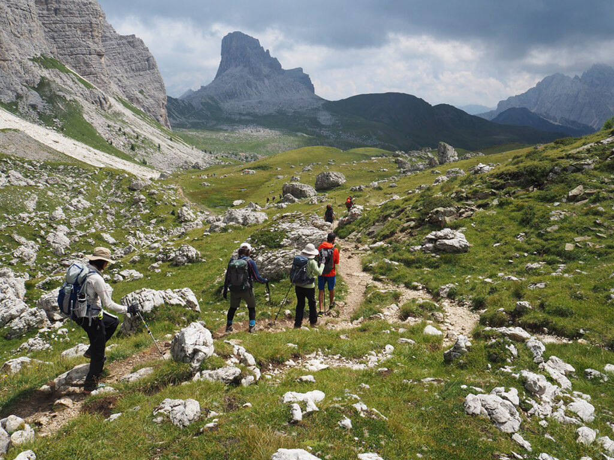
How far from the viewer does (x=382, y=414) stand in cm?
765

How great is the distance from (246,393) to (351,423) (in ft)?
10.4

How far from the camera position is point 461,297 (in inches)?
644

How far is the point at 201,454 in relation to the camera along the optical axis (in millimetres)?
6043

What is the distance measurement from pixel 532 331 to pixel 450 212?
54.4 feet

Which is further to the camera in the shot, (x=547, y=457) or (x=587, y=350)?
(x=587, y=350)

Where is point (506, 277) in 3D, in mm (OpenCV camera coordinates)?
(11287, 2657, 16797)

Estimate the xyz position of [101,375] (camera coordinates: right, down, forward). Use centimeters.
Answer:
(-671, 474, 970)

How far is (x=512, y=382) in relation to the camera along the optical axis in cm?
883

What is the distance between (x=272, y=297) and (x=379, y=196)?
37.4 m

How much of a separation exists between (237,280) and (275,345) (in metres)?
3.84

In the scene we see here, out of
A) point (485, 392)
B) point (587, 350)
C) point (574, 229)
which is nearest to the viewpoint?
point (485, 392)

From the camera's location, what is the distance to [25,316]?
2045cm

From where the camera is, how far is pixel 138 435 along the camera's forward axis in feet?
21.9

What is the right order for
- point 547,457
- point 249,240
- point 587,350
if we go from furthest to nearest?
point 249,240
point 587,350
point 547,457

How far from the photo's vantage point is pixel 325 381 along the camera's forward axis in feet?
30.3

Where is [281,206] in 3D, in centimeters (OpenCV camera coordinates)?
(-520, -483, 6072)

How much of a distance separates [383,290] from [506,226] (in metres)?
11.8

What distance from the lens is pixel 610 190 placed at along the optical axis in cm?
2208

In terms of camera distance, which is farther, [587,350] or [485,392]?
[587,350]

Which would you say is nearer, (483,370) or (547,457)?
(547,457)

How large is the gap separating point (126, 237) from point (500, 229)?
175 ft

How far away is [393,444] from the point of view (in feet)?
21.6
